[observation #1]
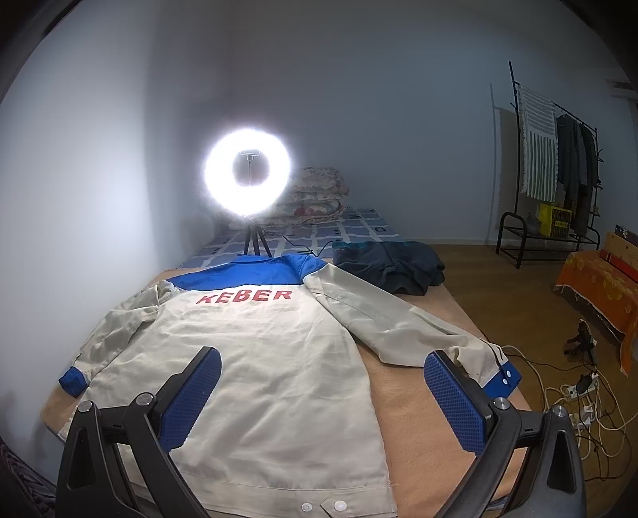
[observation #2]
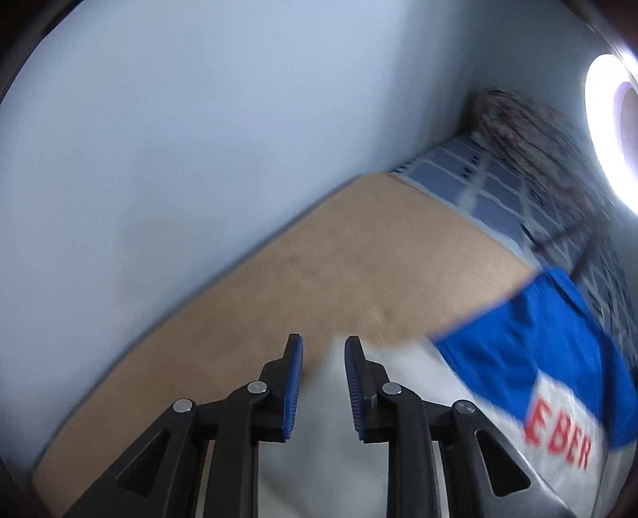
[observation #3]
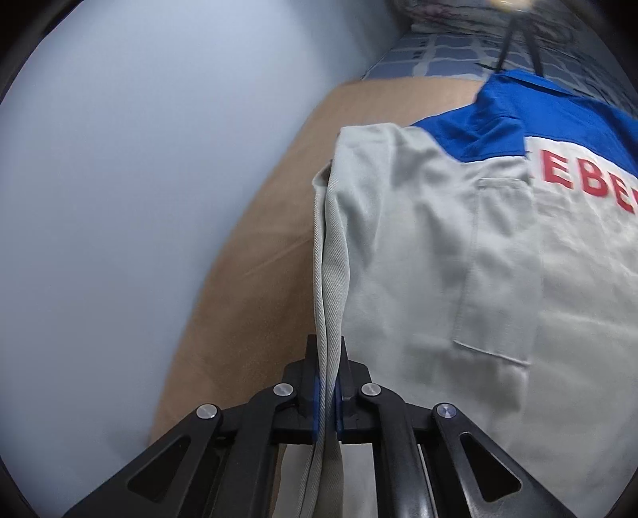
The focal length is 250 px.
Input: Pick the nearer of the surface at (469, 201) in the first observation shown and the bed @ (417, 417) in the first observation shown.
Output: the bed @ (417, 417) in the first observation shown
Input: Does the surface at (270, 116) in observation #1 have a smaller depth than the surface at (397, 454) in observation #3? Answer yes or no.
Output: no
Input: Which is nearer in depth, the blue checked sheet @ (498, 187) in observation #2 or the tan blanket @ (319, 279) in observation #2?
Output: the tan blanket
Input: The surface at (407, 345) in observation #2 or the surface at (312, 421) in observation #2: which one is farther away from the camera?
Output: the surface at (407, 345) in observation #2
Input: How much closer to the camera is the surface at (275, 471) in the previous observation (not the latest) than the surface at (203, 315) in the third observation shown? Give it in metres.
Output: 0.13 m
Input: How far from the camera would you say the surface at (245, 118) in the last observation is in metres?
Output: 0.28 m
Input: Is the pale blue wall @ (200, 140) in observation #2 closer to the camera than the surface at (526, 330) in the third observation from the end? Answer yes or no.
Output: yes
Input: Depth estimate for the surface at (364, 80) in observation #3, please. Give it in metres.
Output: 0.35 m
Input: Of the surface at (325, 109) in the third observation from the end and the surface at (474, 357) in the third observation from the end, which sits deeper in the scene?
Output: the surface at (325, 109) in the third observation from the end
